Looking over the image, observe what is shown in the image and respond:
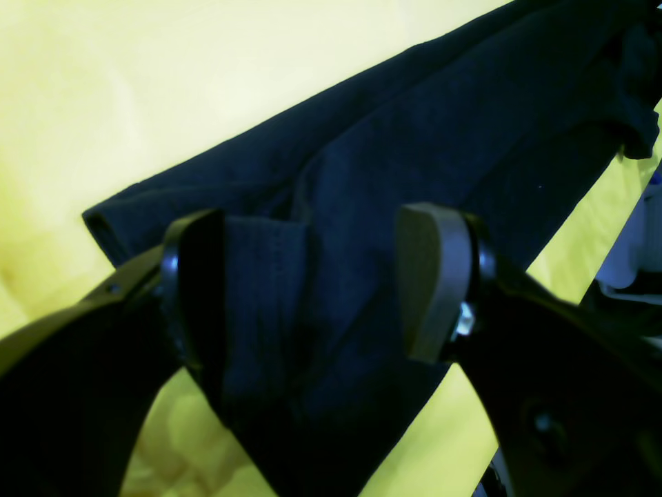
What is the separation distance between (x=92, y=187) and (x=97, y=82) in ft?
0.121

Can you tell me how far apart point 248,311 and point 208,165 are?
0.200ft

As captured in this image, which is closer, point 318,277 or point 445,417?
point 318,277

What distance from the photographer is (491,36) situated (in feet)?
0.844

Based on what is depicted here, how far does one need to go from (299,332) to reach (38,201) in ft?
0.338

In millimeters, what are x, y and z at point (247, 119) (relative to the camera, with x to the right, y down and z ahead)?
(-36, -55, 161)

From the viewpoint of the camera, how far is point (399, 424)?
19.6 centimetres

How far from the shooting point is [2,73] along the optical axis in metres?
0.114

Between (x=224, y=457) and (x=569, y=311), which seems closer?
(x=569, y=311)

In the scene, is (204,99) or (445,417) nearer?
(204,99)

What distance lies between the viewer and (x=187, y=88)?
0.481ft

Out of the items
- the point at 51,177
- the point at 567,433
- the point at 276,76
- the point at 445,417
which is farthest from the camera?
the point at 445,417

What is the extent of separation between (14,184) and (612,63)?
1.572 ft

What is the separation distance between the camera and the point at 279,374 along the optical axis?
14.9 centimetres

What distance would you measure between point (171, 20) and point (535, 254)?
262 millimetres

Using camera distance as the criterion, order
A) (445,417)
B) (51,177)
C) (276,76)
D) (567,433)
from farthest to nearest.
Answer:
(445,417)
(276,76)
(51,177)
(567,433)

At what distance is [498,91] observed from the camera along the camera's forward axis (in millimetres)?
240

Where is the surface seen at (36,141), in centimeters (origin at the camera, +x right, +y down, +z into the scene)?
(-9.6, -3.5, 11.9)

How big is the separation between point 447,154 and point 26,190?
7.51 inches

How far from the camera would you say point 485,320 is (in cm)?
8.4

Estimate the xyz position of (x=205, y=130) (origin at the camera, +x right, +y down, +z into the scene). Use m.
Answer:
(-0.051, -0.048, 0.151)

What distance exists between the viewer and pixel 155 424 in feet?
0.456

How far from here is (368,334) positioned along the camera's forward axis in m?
0.176
